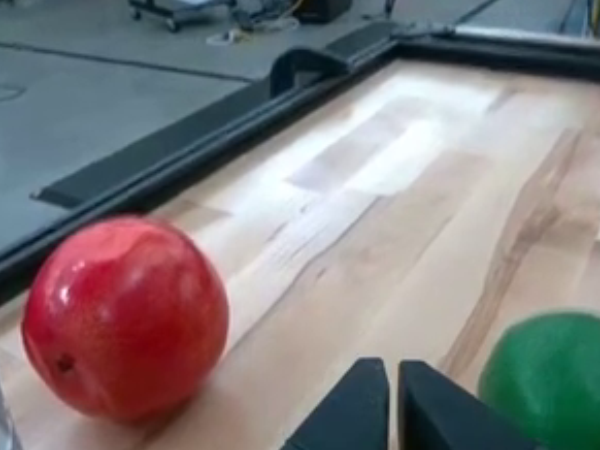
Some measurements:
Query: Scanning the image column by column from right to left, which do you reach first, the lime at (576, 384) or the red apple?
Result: The lime
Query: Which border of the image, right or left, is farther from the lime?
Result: Left
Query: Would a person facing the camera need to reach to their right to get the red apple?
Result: Yes
